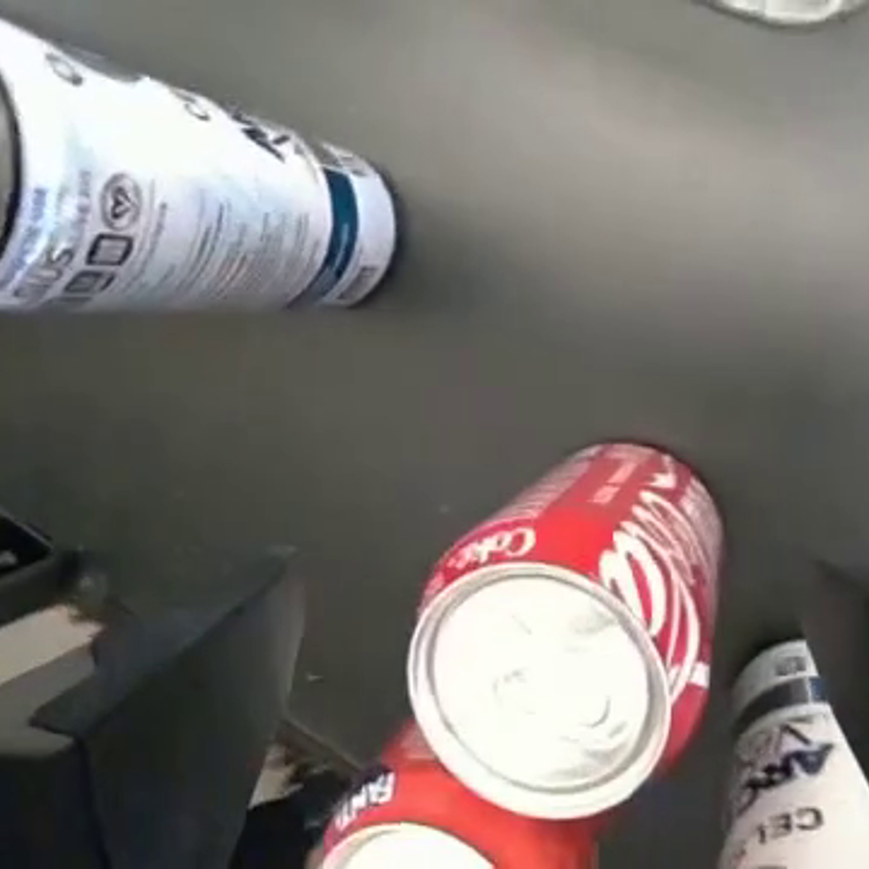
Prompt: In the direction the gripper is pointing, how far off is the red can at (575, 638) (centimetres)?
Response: Approximately 3 cm.

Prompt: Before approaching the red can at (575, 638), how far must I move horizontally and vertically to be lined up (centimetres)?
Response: 1 cm to the right, 3 cm down.

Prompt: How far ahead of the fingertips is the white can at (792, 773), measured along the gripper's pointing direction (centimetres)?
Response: Approximately 6 cm.

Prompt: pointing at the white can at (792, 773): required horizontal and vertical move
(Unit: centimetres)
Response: 7 cm to the right, 9 cm down.

